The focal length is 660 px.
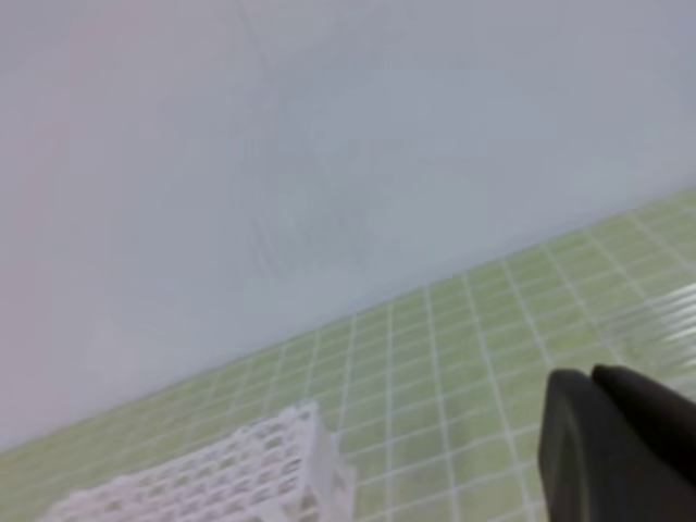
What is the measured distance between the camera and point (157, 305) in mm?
851

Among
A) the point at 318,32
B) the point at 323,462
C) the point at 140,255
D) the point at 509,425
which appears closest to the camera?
the point at 323,462

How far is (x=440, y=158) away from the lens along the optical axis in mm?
760

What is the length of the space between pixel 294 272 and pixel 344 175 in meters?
0.138

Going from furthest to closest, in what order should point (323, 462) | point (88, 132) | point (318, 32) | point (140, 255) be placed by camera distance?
point (140, 255) > point (88, 132) > point (318, 32) > point (323, 462)

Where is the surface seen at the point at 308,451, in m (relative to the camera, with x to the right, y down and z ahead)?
(-0.019, 0.115, 0.440)

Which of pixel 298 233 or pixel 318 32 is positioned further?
pixel 298 233

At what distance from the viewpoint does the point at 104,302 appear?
2.803 feet

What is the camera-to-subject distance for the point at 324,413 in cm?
62.6

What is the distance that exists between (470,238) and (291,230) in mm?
216

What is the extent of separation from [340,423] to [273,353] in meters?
0.247

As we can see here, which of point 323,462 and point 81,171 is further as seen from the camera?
point 81,171

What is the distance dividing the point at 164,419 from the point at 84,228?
25.3 cm

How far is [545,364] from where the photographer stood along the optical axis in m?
0.538

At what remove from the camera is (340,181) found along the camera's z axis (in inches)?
30.51

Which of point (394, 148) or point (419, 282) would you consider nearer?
point (394, 148)

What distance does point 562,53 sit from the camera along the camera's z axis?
71.1 centimetres

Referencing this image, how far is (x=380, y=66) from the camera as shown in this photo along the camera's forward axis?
2.371ft

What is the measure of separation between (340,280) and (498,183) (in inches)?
8.72

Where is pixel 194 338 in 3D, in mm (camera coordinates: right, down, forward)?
(-187, 78, 867)

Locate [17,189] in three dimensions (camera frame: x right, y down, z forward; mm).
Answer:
(-383, -108, 803)

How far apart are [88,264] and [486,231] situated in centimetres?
49.4

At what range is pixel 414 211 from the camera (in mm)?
786
